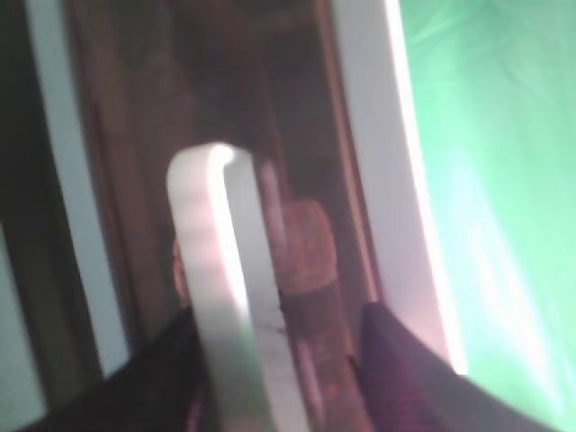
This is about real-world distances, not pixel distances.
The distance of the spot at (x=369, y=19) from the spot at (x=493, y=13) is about 21.5 cm.
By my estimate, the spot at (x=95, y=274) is 13.8 cm from the camera.
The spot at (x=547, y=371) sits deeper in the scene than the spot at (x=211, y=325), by 20.2 cm.
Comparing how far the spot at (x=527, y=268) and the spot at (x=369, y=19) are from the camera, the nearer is the spot at (x=369, y=19).
